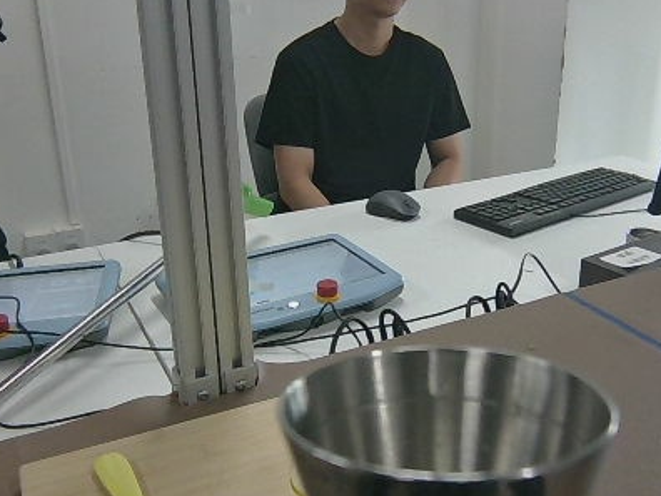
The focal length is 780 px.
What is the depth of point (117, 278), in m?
1.081
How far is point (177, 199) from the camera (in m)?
0.584
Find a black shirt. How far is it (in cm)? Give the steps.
Position in the image: (368, 112)
Edge pixels: (288, 46), (420, 153)
Size in the image = √((420 − 288)² + (153 − 46)²) = 170 px
Physical size ≈ 40.3 cm
Distance = focal length × physical size ÷ size in the image = 780 × 40.3 ÷ 170 = 184.9 cm
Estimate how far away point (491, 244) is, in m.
1.279
